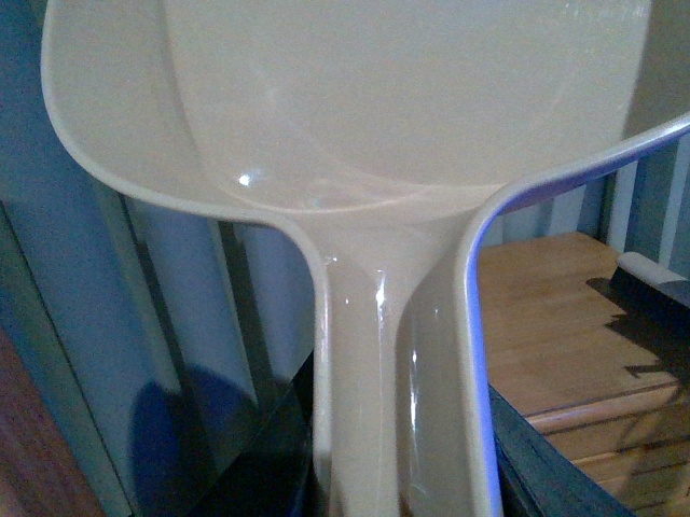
Input: What depth would a depth sensor at the camera report for the cream dustpan seen at (x=399, y=129)? Measure in metres. Return JSON.
Output: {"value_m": 0.165}
Input: So how far away from us is point (x=212, y=19) in this picture? Measure in metres. Return JSON.
Output: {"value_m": 0.185}
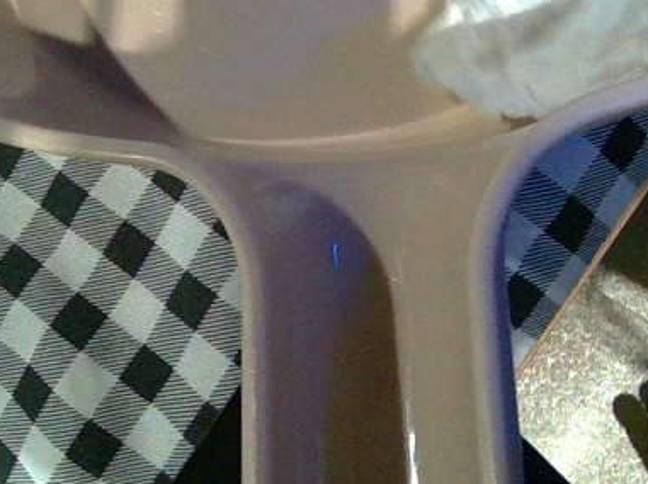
Input: What depth would a depth sensor at the camera report for the dustpan seen at (x=259, y=9)? Measure in metres. Return JSON.
Output: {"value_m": 0.160}
Input: So how far away from us is point (x=53, y=381) in this picture? Measure in metres. Return JSON.
Output: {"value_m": 0.153}
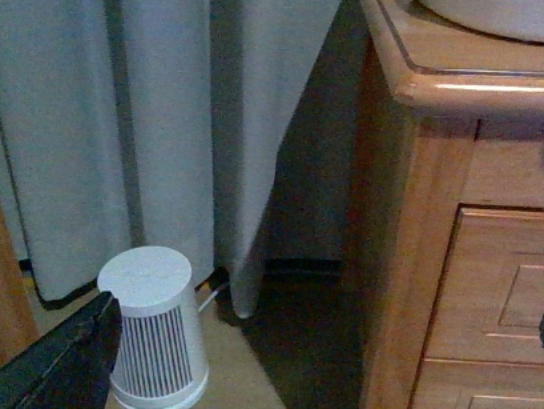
Input: What depth would a depth sensor at the camera report for the small white slatted cylinder seen at (x=153, y=332)? Measure in metres. Return JSON.
Output: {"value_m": 0.645}
Input: So how far away from us is point (x=450, y=351) in this picture? Measure in metres. Return JSON.
Output: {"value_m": 0.425}
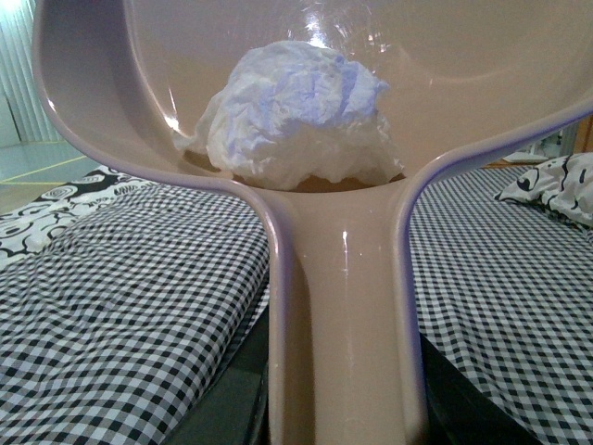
Input: What depth would a depth sensor at the camera report for the beige dustpan seen at (x=82, y=92)? Measure in metres. Return JSON.
Output: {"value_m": 0.151}
Input: So how far away from us is the dustpan handle seen at (x=341, y=315) in this picture? Measure in metres. Return JSON.
Output: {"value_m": 0.081}
